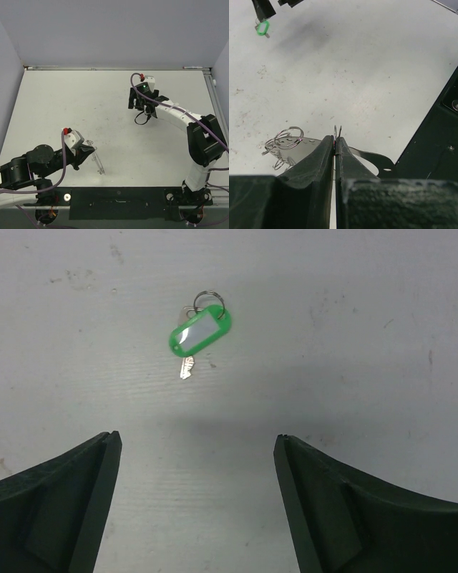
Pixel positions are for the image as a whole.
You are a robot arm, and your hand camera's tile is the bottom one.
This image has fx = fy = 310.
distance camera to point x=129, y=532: 23.3 centimetres
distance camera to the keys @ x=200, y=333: 22.2 centimetres
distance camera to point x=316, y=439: 22.9 centimetres
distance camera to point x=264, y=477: 23.0 centimetres
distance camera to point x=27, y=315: 22.3 centimetres
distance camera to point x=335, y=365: 22.6 centimetres
